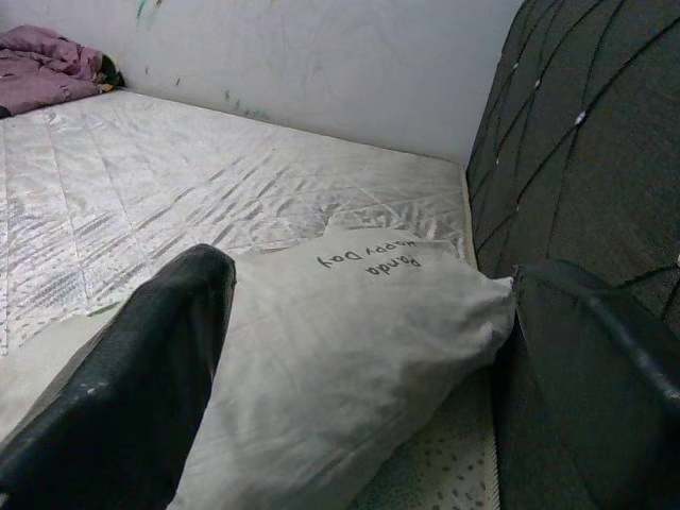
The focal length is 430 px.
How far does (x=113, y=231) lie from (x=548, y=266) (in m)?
0.841

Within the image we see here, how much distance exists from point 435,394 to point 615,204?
0.836ft

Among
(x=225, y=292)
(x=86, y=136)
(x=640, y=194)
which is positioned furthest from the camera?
(x=86, y=136)

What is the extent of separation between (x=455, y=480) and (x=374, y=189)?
76.3 cm

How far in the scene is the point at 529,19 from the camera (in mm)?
942

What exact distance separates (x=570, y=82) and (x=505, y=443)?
0.469m

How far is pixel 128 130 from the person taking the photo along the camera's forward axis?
3.997 feet

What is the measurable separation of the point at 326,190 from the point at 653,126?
0.775m

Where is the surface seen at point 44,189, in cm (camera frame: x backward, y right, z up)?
(-88.4, -60.8, 12.1)

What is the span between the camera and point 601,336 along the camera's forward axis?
0.229ft

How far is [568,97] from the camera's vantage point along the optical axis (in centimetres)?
56.8

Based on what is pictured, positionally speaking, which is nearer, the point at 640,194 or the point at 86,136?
the point at 640,194

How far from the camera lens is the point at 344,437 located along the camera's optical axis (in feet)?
1.221

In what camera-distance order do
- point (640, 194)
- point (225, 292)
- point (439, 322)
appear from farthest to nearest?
point (439, 322) → point (640, 194) → point (225, 292)

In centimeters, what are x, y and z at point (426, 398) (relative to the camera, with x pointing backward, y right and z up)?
(-45.0, 9.0, -15.7)

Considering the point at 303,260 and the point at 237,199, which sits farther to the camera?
the point at 237,199

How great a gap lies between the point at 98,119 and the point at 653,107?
1347 mm

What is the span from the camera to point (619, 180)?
0.384 m

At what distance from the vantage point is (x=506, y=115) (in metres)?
0.923

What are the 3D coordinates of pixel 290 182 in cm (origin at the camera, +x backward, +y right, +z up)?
(-108.3, -12.4, 16.7)

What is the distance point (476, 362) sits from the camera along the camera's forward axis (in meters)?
0.510

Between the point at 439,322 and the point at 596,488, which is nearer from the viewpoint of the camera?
the point at 596,488

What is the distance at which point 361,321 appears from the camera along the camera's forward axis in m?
0.445
